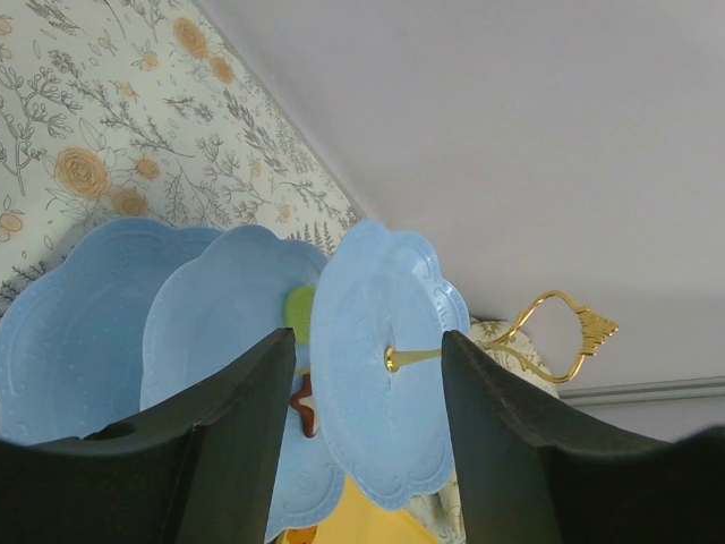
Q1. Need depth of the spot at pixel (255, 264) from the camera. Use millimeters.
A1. Approximately 332 millimeters

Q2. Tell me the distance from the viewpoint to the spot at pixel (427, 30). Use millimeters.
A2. Approximately 495 millimeters

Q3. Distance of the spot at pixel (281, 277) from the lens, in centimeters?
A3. Approximately 35.5 centimeters

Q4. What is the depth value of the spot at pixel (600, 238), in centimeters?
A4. Approximately 66.0 centimeters

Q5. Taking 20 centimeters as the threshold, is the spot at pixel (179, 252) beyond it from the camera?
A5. Yep

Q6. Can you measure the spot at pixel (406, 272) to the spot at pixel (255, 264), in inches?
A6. Approximately 4.1 inches

